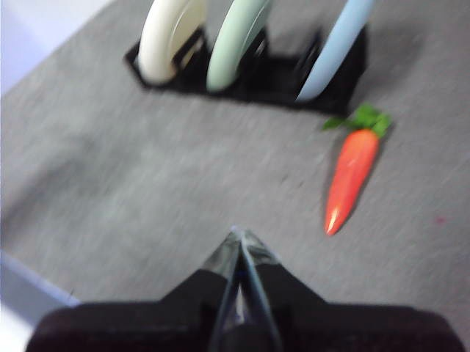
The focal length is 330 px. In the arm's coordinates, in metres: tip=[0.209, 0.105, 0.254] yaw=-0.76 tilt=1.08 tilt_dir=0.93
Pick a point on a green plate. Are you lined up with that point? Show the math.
Green plate: at (236, 45)
Going straight down, the gripper lands: below the picture
Offset right in the picture ≈ -0.030 m
Offset up in the picture ≈ 0.354 m
Picture right, in the arm's axes = (cos(yaw), sin(yaw)) = (cos(-0.76), sin(-0.76)) = (0.725, -0.689)
Picture up, in the arm's axes = (-sin(yaw), cos(yaw)) = (0.689, 0.725)
Move = offset right * picture right + offset up * picture up = -0.030 * (0.725, -0.689) + 0.354 * (0.689, 0.725) = (0.222, 0.277) m
Goal = tip + move = (0.209, 0.105) + (0.222, 0.277) = (0.431, 0.382) m
Length of the move = sqrt(0.222^2 + 0.277^2) = 0.355 m
Lined up (within 0.02 m)? 0.355 >= 0.02, so no
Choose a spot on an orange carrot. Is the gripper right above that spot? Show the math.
Orange carrot: at (352, 177)
Going straight down, the gripper lands: below the picture
Offset right in the picture ≈ 0.090 m
Offset up in the picture ≈ 0.182 m
Picture right, in the arm's axes = (cos(yaw), sin(yaw)) = (cos(-0.76), sin(-0.76)) = (0.725, -0.689)
Picture up, in the arm's axes = (-sin(yaw), cos(yaw)) = (0.689, 0.725)
Move = offset right * picture right + offset up * picture up = 0.090 * (0.725, -0.689) + 0.182 * (0.689, 0.725) = (0.191, 0.070) m
Goal = tip + move = (0.209, 0.105) + (0.191, 0.070) = (0.400, 0.175) m
Length of the move = sqrt(0.191^2 + 0.070^2) = 0.203 m
Lined up (within 0.02 m)? 0.203 >= 0.02, so no
